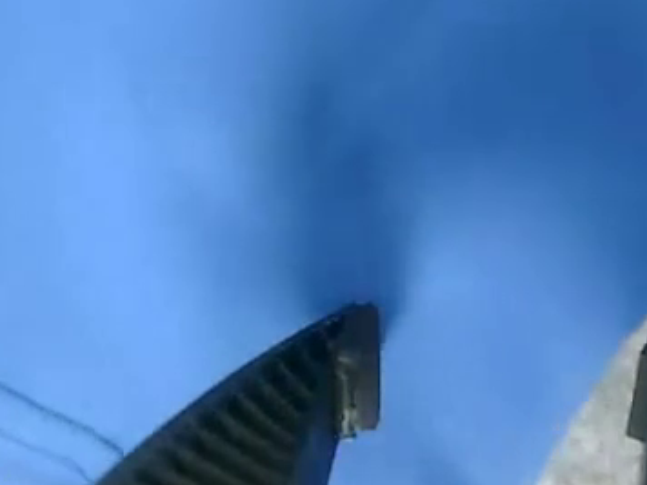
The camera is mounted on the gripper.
The spot at pixel (273, 425) or the folded blue shirt at (286, 35), which one's closer?
A) the folded blue shirt at (286, 35)
B) the spot at pixel (273, 425)
B) the spot at pixel (273, 425)
What's the distance from my viewpoint to the spot at pixel (135, 298)?
A) 284 millimetres
B) 154 millimetres
B) 154 millimetres
How far back from the lens is the spot at pixel (304, 39)?
A) 208 millimetres
B) 79 millimetres
C) 129 millimetres
D) 49 millimetres
C) 129 millimetres
How far is the folded blue shirt at (286, 35) from the spot at pixel (122, 364)?
A) 145 millimetres
B) 71 millimetres
B) 71 millimetres
